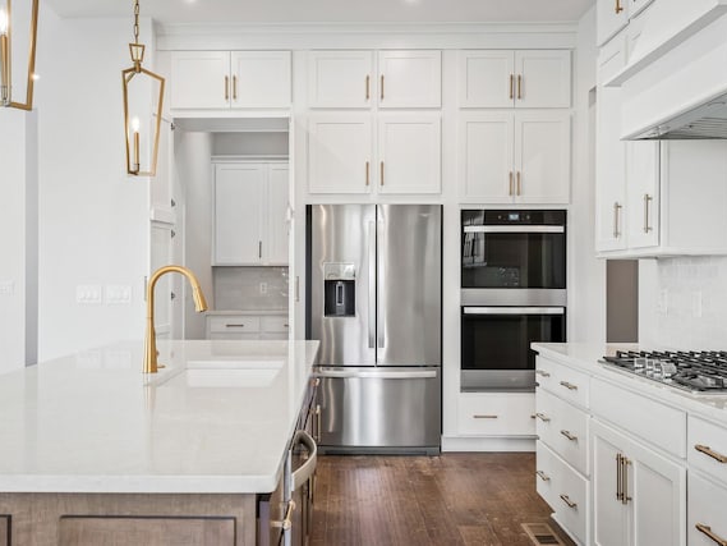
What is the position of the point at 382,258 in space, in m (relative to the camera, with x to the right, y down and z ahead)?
(0.13, -0.09, 4.50)

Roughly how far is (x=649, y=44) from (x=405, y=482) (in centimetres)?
268

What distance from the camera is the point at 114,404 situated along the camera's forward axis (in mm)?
1674

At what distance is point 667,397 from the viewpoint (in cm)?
196

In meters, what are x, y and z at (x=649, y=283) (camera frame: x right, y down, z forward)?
(1.39, 0.05, 3.26)

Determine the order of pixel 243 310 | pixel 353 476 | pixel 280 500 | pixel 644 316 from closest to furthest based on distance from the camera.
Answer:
1. pixel 280 500
2. pixel 644 316
3. pixel 353 476
4. pixel 243 310

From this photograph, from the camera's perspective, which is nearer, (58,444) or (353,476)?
(58,444)

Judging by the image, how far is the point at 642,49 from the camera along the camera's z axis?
239cm

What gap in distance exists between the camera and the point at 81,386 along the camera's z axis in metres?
1.92

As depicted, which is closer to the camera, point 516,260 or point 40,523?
point 40,523

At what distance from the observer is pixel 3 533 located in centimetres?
117

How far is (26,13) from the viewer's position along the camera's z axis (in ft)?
14.4

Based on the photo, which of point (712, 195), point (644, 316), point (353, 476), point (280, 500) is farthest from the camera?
point (353, 476)

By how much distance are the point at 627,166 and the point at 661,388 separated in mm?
1223

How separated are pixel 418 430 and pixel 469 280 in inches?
42.0

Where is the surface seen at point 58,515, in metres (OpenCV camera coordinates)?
(-0.53, 0.42, 1.17)

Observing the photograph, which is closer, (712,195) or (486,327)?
(712,195)

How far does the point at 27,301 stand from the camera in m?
5.84

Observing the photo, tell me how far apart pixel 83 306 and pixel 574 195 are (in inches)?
133

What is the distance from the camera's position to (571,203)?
4573 mm

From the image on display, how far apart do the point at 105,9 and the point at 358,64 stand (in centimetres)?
166

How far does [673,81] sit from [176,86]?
11.0 ft

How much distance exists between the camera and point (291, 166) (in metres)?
4.30
